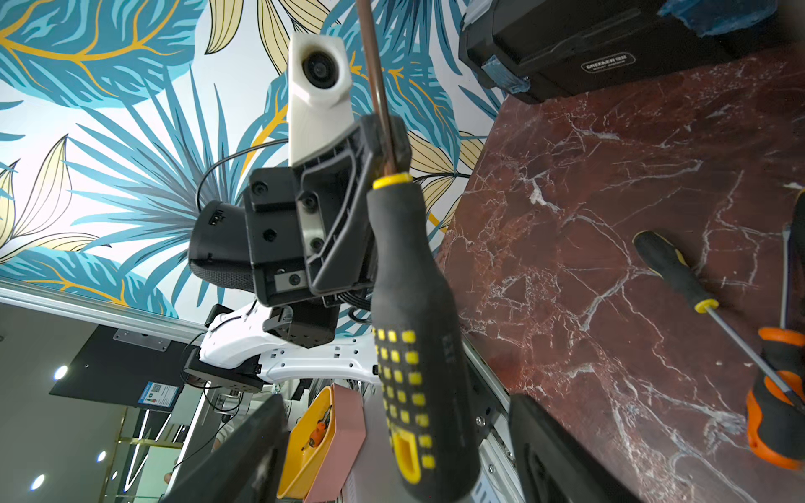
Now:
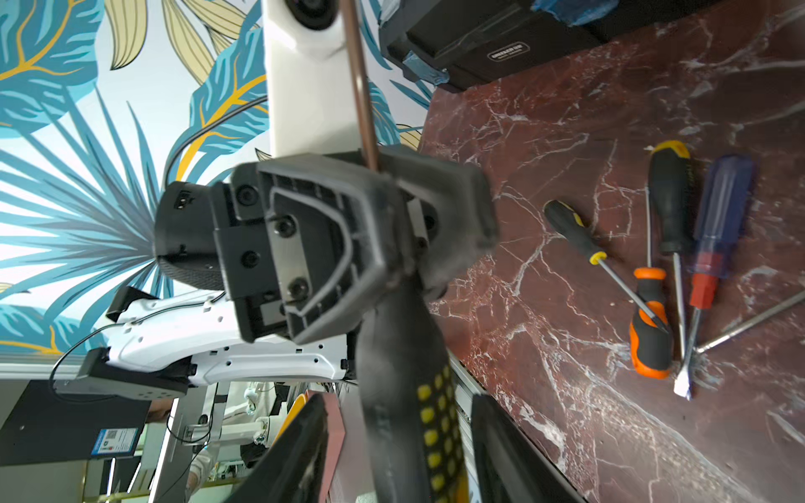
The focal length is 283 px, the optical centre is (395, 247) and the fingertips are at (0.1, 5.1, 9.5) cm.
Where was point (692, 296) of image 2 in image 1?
out of view
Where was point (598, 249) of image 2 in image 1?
[708, 295]
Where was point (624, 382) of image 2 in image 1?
[728, 460]
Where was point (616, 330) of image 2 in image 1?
[721, 395]
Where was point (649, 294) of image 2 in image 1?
[780, 361]
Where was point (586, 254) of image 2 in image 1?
[691, 299]
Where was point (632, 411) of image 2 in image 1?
[737, 498]
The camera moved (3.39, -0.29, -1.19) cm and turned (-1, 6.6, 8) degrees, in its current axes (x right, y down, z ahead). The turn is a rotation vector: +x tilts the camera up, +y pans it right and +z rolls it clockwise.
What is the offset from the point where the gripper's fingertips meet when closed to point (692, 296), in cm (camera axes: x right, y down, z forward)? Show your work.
In image 1: out of view, so can't triangulate
Estimated depth ≈ 20.7 cm
Right of the camera ≈ 21.8 cm
Down from the camera ≈ 3.3 cm
Offset = (right, down, depth) - fingertips = (21.8, 3.3, 20.7) - (0.1, 5.1, 9.5) = (21.7, -1.8, 11.2) cm
Would closing now pinch that exact spot? no
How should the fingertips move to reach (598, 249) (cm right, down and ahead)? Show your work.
In image 1: (708, 295)
Lens distortion: small
With the camera's turn undone = (708, 295) rotated by (1, -6.6, -8) degrees = (646, 248)
Parallax in x = 646 - 598 = 48 px
Pixels from centre = 646 - 395 = 251 px
Depth = (focal length * move right - pixels from centre * move ahead) / parallax = (283 * 3.39 - 251 * (-1.19)) / 48 = (959.37 - (-298.69)) / 48 = 1258.06 / 48 = 26.2 cm
Right of the camera = (x - centre x) * depth / focal length = (598 - 395) * 26.2 / 283 = 18.8 cm
Down from the camera = (y - centre y) * depth / focal length = (249 - 247) * 26.2 / 283 = 0.2 cm
Offset = (right, down, depth) - fingertips = (18.8, 0.2, 26.2) - (0.1, 5.1, 9.5) = (18.7, -4.9, 16.7) cm
Would closing now pinch that exact spot? no
